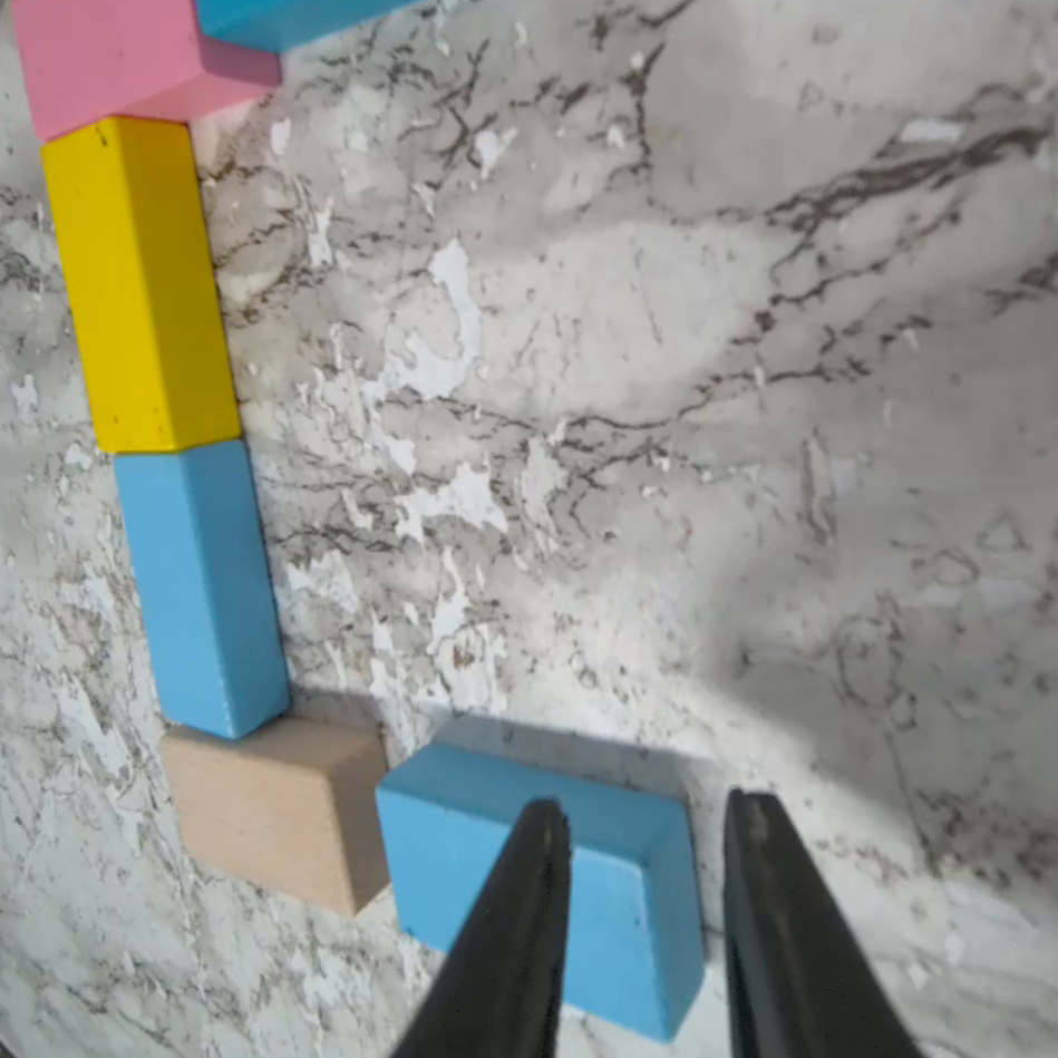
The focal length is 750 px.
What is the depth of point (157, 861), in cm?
22.0
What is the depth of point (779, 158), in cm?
9.5
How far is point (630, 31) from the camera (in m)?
0.102
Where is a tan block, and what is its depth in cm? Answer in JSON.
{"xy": [272, 821], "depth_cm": 15.3}
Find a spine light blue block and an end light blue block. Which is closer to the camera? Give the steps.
Spine light blue block: at (204, 589), depth ≈ 15.2 cm
End light blue block: at (631, 903), depth ≈ 11.2 cm
Depths: 11.2 < 15.2
Answer: end light blue block
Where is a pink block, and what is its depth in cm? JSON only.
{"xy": [98, 9], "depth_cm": 13.6}
